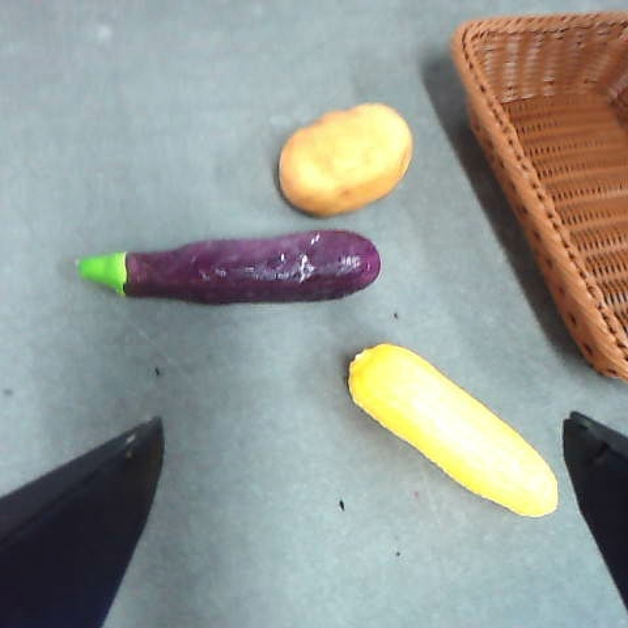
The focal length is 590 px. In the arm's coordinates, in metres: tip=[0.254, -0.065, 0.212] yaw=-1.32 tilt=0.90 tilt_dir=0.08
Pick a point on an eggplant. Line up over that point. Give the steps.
Eggplant: pixel (322, 264)
Spot straight below the gripper: (285, 562)
Offset right in the picture ≈ 0.009 m
Offset up in the picture ≈ 0.155 m
Picture right, in the arm's axes = (cos(yaw), sin(yaw)) = (cos(-1.32), sin(-1.32)) = (0.248, -0.969)
Picture up, in the arm's axes = (-sin(yaw), cos(yaw)) = (0.969, 0.248)
Move = offset right · picture right + offset up · picture up = 0.009 · (0.248, -0.969) + 0.155 · (0.969, 0.248) = (0.152, 0.030) m
Goal = tip + move = (0.254, -0.065) + (0.152, 0.030) = (0.406, -0.035) m
Length of the move = √(0.152² + 0.030²) = 0.155 m
Lined up to begin with (within 0.02 m)? 0.155 ≥ 0.02, so no
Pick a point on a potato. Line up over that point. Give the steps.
Potato: pixel (346, 160)
Spot straight below the gripper: (285, 562)
Offset right in the picture ≈ 0.018 m
Offset up in the picture ≈ 0.220 m
Picture right, in the arm's axes = (cos(yaw), sin(yaw)) = (cos(-1.32), sin(-1.32)) = (0.248, -0.969)
Picture up, in the arm's axes = (-sin(yaw), cos(yaw)) = (0.969, 0.248)
Move = offset right · picture right + offset up · picture up = 0.018 · (0.248, -0.969) + 0.220 · (0.969, 0.248) = (0.218, 0.037) m
Goal = tip + move = (0.254, -0.065) + (0.218, 0.037) = (0.472, -0.028) m
Length of the move = √(0.218² + 0.037²) = 0.221 m
Lined up to begin with (within 0.02 m)? 0.221 ≥ 0.02, so no
